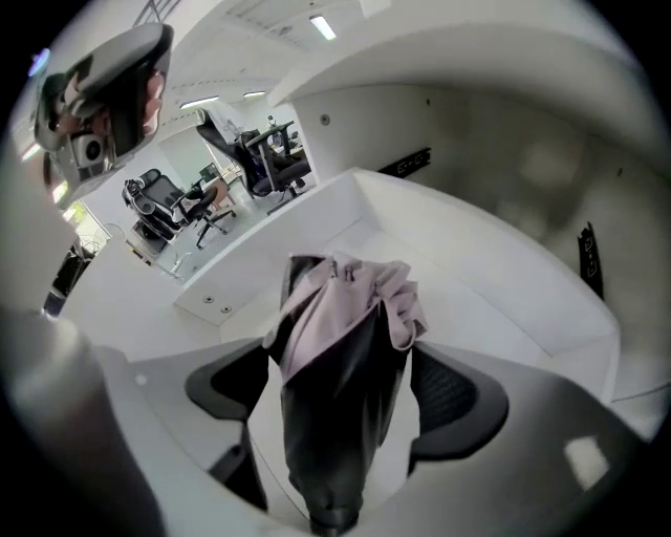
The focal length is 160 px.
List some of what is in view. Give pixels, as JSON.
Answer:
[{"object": "umbrella", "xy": [341, 358]}]

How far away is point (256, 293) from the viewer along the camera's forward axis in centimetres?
36.5
